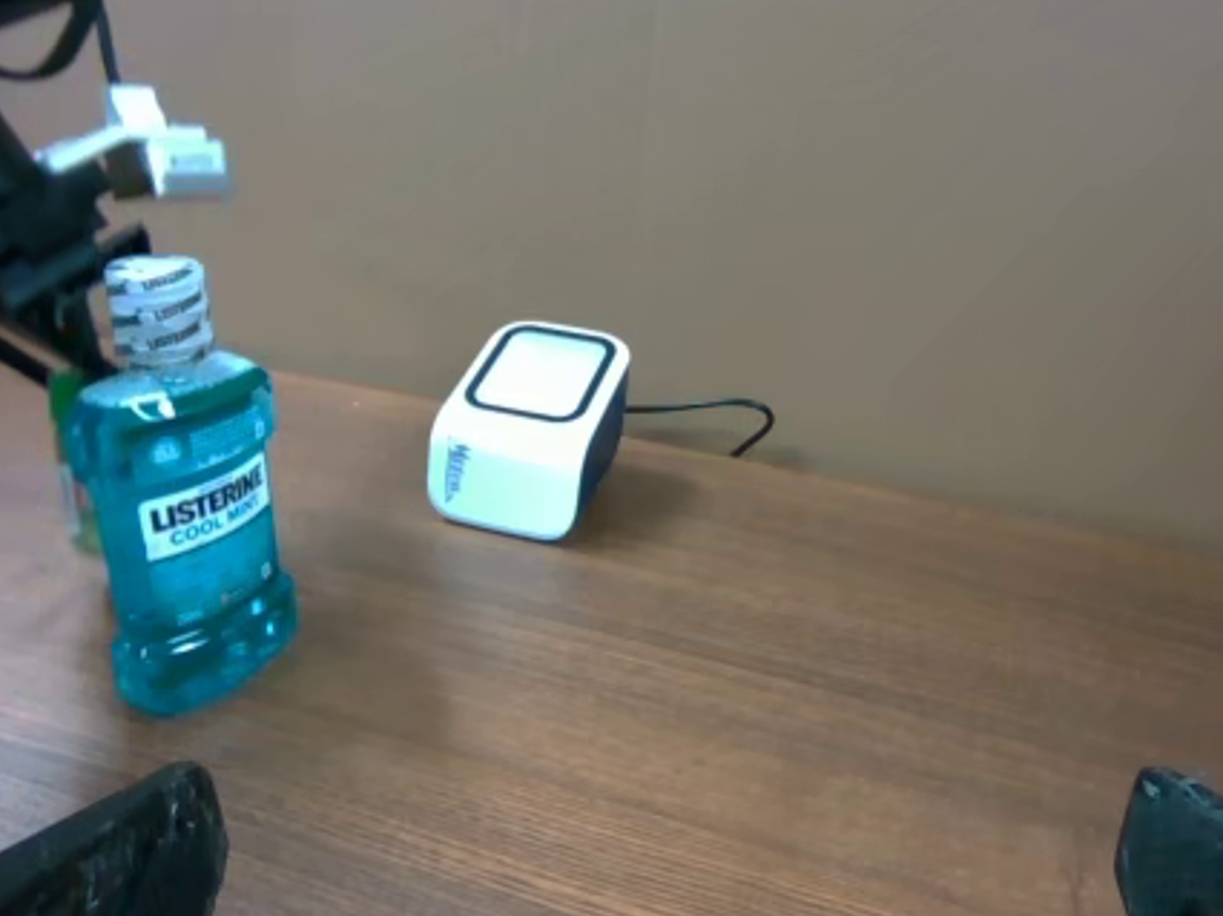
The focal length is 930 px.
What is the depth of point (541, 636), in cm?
44.0
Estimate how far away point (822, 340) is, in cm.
62.6
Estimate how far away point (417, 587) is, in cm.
46.9
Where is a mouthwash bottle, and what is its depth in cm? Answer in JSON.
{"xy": [167, 423], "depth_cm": 32.4}
